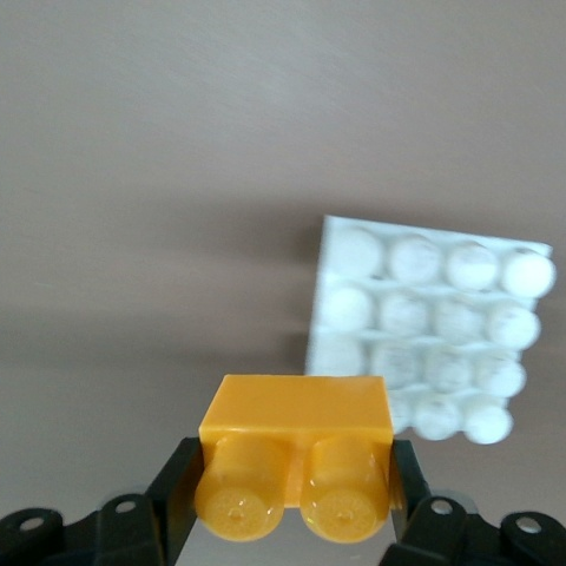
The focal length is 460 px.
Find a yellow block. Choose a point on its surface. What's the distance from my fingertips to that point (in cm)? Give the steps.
Where the fingertips would meet: pixel (296, 460), depth ~ 16.4 cm
Yellow block: pixel (289, 441), depth ~ 14.2 cm
Forward = object depth - fingertip depth = 14.2 - 16.4 = -2.2 cm
Right of the fingertips ~ -0.1 cm
Down from the fingertips ~ -1.5 cm
Straight-line distance = sqrt(forward**2 + right**2 + down**2) = sqrt((-2.2)**2 + (-0.1)**2 + (-1.5)**2) = 2.7 cm
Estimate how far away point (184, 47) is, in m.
0.228
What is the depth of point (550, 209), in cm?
26.4
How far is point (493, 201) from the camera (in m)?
0.261
